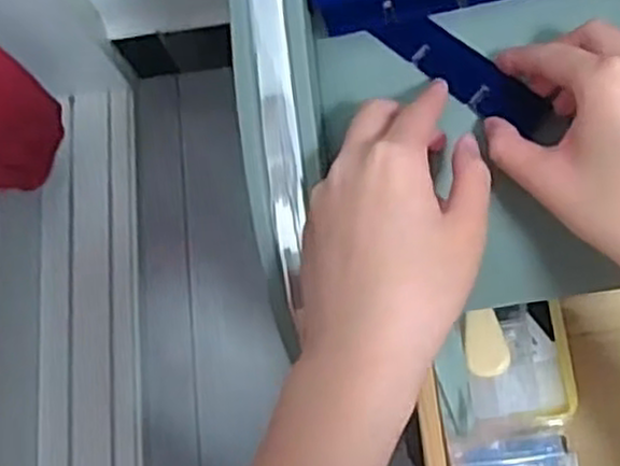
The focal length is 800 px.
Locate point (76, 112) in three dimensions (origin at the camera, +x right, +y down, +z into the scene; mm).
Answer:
(-248, -132, 920)

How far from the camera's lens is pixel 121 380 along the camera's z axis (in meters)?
0.83

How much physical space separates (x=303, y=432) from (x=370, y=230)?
0.07 metres

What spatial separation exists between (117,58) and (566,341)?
1.965 ft

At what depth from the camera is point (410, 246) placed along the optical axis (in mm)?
288

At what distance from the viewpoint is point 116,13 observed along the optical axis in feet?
2.80

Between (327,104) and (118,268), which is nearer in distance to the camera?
(327,104)

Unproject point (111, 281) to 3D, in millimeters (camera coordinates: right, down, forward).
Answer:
(-198, 49, 862)

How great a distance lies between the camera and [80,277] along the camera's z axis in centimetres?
86.6

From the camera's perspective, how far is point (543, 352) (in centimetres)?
49.5

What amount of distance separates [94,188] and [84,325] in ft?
0.48

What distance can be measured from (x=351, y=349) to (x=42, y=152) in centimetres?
61.0

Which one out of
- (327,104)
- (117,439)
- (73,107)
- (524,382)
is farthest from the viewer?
(73,107)

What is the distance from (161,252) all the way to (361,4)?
0.54 m

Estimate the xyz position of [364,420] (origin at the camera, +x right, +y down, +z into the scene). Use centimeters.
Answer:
(2.0, 6.5, 27.8)

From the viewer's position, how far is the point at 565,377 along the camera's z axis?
493 mm

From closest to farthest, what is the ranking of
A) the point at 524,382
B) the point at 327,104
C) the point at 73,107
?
the point at 327,104 < the point at 524,382 < the point at 73,107

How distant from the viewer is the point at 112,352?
84.0 centimetres

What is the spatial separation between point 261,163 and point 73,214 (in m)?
0.56

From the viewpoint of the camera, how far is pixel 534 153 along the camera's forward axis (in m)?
0.33

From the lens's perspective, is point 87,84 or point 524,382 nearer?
point 524,382

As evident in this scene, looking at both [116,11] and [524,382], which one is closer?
[524,382]

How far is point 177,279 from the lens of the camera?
2.848ft
